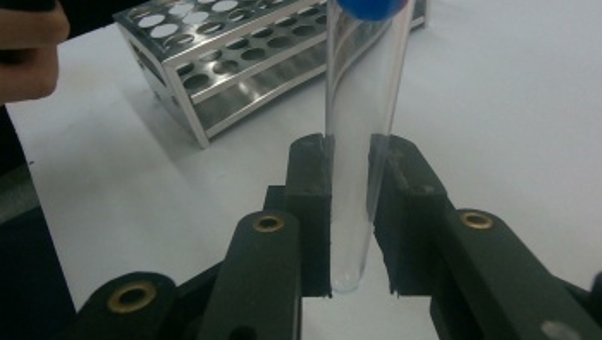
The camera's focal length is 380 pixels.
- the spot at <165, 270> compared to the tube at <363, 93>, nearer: The tube at <363, 93>
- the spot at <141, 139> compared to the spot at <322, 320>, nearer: The spot at <322, 320>
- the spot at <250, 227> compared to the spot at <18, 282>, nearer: The spot at <250, 227>
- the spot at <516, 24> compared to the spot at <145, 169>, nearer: The spot at <145, 169>
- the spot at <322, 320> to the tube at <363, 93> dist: 14 cm
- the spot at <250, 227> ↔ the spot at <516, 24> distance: 36 cm
